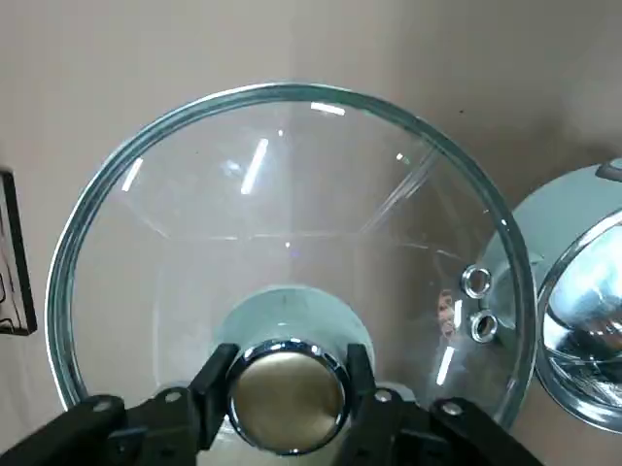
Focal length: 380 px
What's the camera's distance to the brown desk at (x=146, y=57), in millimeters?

415 millimeters

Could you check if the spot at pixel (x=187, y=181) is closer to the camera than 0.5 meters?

yes

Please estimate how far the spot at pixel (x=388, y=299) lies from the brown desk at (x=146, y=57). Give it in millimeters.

375 millimeters

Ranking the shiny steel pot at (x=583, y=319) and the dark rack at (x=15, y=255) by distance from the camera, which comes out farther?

the dark rack

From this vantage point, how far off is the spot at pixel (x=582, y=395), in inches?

14.2 inches

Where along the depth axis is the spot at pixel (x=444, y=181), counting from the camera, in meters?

0.208 meters

